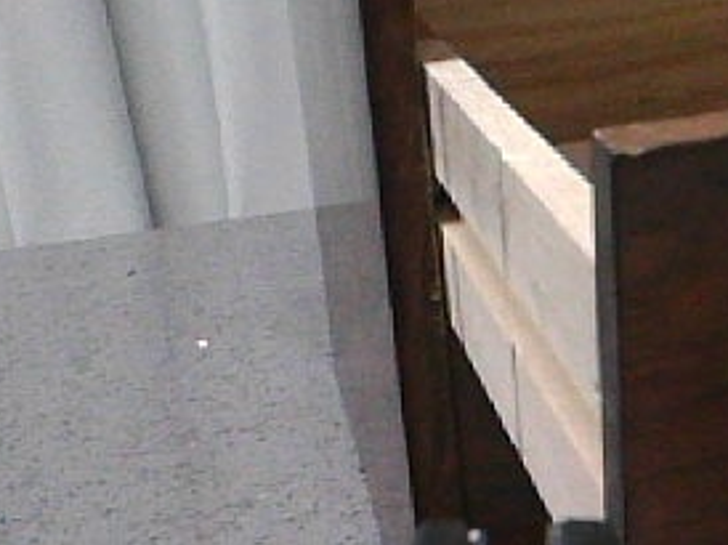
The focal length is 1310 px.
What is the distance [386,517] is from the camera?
16.19 inches

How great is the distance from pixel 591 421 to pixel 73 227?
68.2cm

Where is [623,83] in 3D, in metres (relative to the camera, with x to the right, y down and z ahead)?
(0.074, -0.054, 0.367)

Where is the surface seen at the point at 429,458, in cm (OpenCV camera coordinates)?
(1.6, 4.5, 31.5)

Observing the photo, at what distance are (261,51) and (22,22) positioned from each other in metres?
0.137

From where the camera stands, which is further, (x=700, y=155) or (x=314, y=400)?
(x=314, y=400)

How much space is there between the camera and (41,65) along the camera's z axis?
0.798 meters

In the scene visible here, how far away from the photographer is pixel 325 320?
2.176ft

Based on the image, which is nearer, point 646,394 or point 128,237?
point 646,394

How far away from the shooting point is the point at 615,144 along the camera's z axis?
157 millimetres

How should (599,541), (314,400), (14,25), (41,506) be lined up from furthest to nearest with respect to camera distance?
(14,25) → (314,400) → (41,506) → (599,541)

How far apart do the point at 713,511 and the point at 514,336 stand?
2.62 inches

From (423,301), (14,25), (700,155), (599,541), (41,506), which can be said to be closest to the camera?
(599,541)

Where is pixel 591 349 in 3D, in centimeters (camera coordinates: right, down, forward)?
(3.1, 1.1, 17.9)

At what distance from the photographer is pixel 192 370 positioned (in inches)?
24.48

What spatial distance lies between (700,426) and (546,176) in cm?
5.2

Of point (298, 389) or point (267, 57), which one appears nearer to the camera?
point (298, 389)

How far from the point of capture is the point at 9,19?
78.3cm

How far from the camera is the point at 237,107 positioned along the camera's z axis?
83.0 cm

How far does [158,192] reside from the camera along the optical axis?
33.69 inches

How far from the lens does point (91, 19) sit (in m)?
0.804

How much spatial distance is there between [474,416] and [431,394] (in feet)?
0.040

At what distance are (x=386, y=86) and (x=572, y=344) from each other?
111 mm
